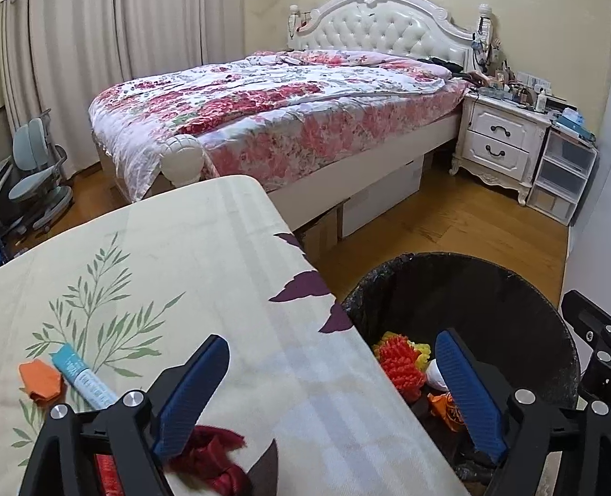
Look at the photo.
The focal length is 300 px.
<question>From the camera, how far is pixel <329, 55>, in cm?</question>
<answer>around 157.5cm</answer>
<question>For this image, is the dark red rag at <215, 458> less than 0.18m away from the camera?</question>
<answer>yes</answer>
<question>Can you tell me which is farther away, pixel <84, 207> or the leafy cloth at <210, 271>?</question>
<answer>pixel <84, 207></answer>
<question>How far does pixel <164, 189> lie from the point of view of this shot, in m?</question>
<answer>around 0.588m</answer>
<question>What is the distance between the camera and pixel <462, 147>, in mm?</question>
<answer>around 1578mm</answer>
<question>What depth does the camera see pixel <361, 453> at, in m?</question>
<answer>around 0.134m</answer>
